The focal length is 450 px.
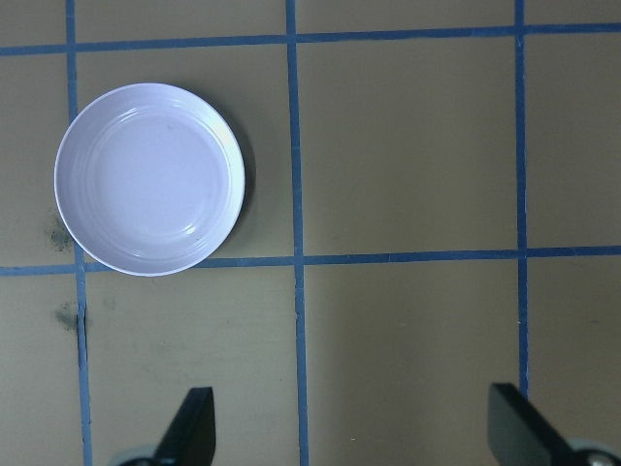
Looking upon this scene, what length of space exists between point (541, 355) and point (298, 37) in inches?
16.97

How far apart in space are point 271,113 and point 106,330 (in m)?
0.298

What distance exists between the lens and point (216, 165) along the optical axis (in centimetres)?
48.2

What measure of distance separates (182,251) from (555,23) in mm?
465

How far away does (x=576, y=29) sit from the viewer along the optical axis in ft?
1.556

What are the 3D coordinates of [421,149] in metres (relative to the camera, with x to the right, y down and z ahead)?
(0.113, -0.086, 0.480)

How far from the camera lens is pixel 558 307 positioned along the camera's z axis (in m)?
0.481

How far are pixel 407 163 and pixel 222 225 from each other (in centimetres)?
20.7

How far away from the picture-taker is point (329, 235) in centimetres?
48.4

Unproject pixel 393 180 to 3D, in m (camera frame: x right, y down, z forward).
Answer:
(0.083, -0.054, 0.482)

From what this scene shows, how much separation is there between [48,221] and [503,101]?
0.510 meters

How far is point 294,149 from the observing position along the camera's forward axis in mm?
483

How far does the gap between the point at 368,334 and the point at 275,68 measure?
304mm

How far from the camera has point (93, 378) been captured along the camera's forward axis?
0.493 meters

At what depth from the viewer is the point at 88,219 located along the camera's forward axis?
478mm

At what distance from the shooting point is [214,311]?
48.9 centimetres

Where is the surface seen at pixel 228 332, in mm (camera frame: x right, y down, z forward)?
(-95, 111, 489)

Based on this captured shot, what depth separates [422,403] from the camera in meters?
0.486
